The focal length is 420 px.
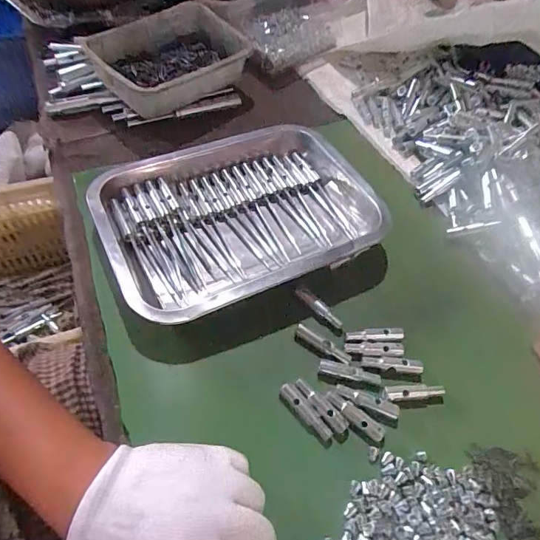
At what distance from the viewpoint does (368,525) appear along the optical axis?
0.29 m

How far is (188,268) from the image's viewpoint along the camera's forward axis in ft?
1.27

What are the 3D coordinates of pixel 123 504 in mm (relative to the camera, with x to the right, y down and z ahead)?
(-85, 136, 244)

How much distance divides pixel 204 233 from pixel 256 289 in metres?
0.10

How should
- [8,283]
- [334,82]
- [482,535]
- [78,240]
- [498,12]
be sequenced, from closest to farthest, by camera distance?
[482,535] → [78,240] → [498,12] → [334,82] → [8,283]

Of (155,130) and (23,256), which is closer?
(155,130)

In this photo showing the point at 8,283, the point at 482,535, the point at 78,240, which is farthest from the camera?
the point at 8,283

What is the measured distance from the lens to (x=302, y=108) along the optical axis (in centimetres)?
56.9

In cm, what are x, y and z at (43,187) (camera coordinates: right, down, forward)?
(-45.4, -16.6, 82.8)

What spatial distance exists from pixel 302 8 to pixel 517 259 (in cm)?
50.6

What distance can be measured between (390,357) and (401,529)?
0.12 m

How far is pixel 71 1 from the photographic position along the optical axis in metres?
0.58

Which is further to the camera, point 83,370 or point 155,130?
point 155,130

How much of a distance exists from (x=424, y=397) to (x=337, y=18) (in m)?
0.59

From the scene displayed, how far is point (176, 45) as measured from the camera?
1.823ft

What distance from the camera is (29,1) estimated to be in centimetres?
60.9

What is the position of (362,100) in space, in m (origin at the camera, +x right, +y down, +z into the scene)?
(0.122, -0.224, 0.557)

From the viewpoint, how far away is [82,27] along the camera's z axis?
1.909ft

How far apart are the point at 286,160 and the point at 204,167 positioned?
3.60 inches

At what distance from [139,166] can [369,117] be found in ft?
0.97

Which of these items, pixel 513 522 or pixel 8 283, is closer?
pixel 513 522

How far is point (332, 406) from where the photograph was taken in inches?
13.14

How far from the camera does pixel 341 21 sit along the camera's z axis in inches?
25.84
